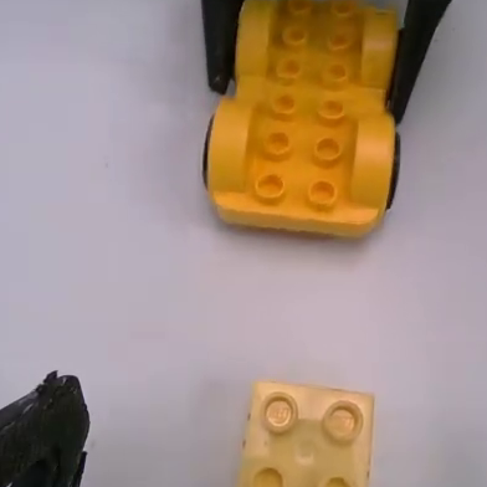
[request] Find: distance between gripper tips and the yellow block at pixel <304, 470>. (in centimeters) Tell me briefly.
[reply] Around 3.1 cm, I'd say.
